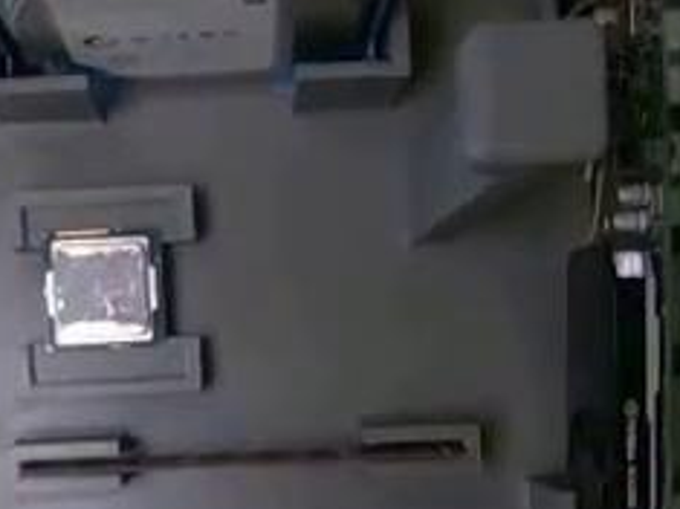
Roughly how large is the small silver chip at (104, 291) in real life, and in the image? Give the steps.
True span ~ 3.4 cm
Edges: (104, 235), (104, 345)
Span in the image = 345 - 235 = 110 px
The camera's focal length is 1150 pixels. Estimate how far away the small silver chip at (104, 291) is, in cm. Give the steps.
Distance = focal length * true span / span in the image = 1150 * 3.4 / 110 = 35.5 cm
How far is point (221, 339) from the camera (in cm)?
36.1
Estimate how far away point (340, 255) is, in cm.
36.1
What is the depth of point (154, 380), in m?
0.35
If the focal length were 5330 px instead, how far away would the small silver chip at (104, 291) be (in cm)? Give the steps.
Distance = focal length * true span / span in the image = 5330 * 3.4 / 110 = 164.7 cm
